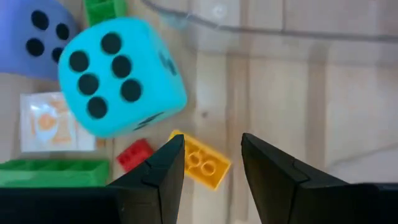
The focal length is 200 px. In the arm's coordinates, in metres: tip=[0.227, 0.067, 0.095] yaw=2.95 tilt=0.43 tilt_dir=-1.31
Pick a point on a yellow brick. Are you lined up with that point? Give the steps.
Yellow brick: at (200, 162)
Where the gripper would land: (227, 132)
Error right in the image ≈ -0.025 m
Error up in the image ≈ -0.028 m
Image right, in the arm's axes = (cos(yaw), sin(yaw)) = (cos(2.95), sin(2.95)) = (-0.982, 0.190)
Image up, in the arm's axes = (-sin(yaw), cos(yaw)) = (-0.190, -0.982)
Move = error right × image right + error up × image up = -0.025 × (-0.982, 0.190) + (-0.028) × (-0.190, -0.982) = (0.030, 0.023) m
Goal = tip + move = (0.227, 0.067) + (0.030, 0.023) = (0.257, 0.090) m
Length of the move = √(0.030² + 0.023²) = 0.038 m
Lined up (within 0.02 m)? 0.038 ≥ 0.02, so no
